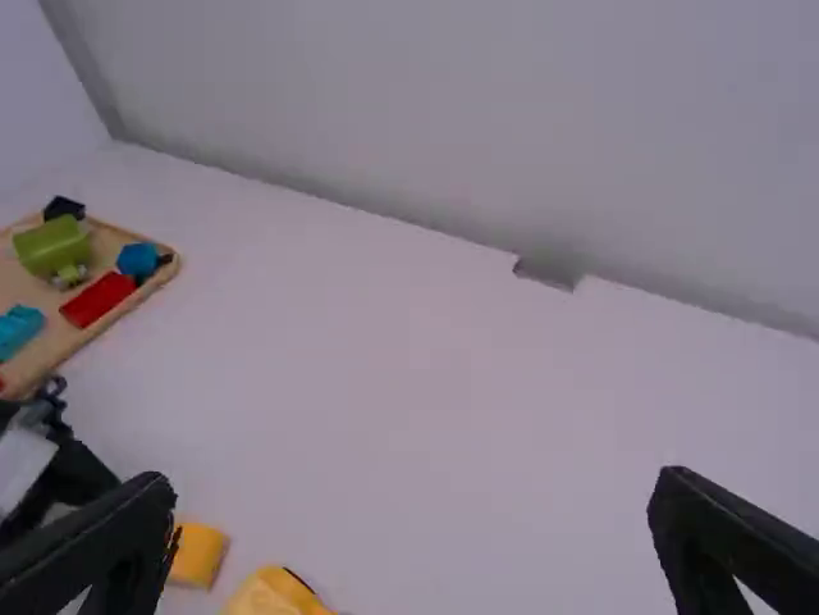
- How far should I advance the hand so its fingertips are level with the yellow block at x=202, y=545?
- 14.7 cm
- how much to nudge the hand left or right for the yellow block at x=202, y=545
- left by 13.2 cm
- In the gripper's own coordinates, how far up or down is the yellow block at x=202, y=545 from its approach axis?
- down by 19.5 cm
